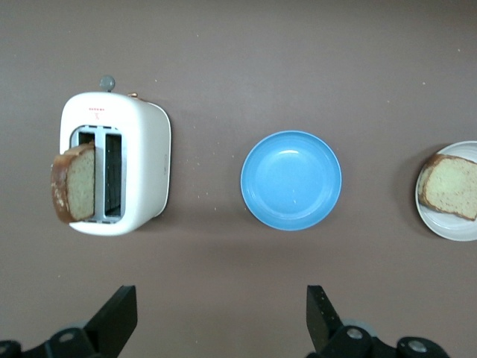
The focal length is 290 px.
sideways offset the toaster at 142,165 vs gripper
Report lengths in centimetres. Round it. Return JSON. Positive means left.
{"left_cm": 14}

Does the robot need to move its hand up or down, as its camera sees things, to point at the toaster at 142,165? Return JSON.
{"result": "up"}

Robot, how far forward along the gripper's pointing direction is the toaster at 142,165 from your fingertips in centimetres? Round it. Return JSON.
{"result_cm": 29}

